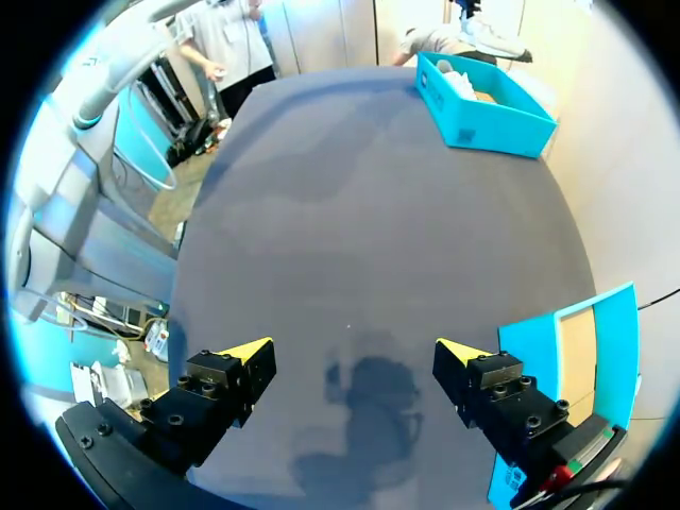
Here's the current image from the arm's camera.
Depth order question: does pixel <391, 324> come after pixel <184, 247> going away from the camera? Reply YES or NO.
NO
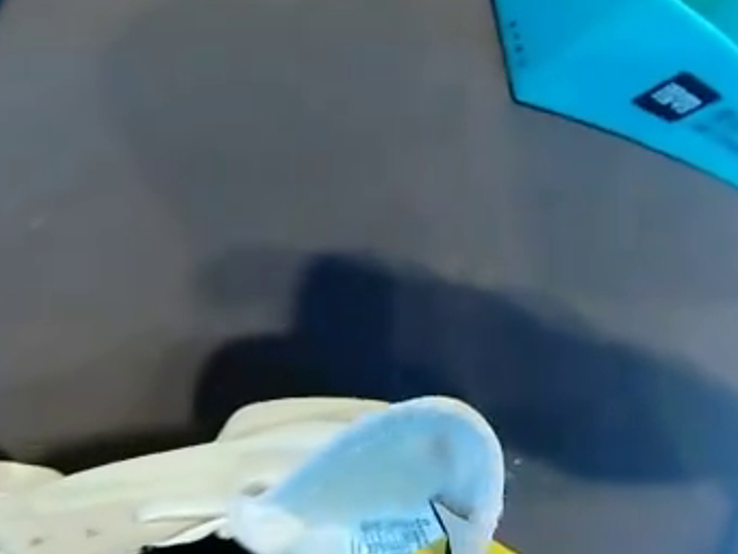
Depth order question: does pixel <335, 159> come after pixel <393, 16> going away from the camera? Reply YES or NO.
NO
